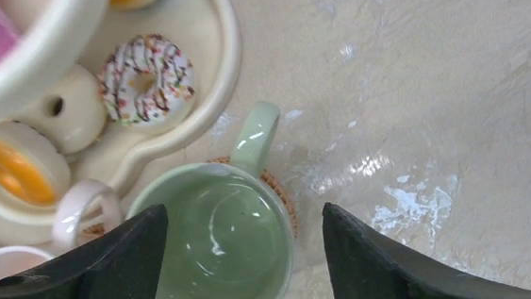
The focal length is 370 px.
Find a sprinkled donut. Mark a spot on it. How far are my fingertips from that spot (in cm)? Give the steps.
Where the fingertips would meet: at (243, 213), depth ≈ 14.9 cm
Sprinkled donut: at (150, 106), depth ≈ 24.9 cm
Forward = object depth − fingertip depth = 24.9 − 14.9 = 10.0 cm
Right of the fingertips ≈ -6.3 cm
Down from the fingertips ≈ -6.0 cm
Straight-line distance = √(forward² + right² + down²) = √(10.0² + (-6.3)² + (-6.0)²) = 13.3 cm
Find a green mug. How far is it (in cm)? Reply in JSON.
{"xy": [230, 238], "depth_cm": 26.2}
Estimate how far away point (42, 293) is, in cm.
6.2
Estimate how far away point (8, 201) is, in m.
0.283
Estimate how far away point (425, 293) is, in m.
0.064
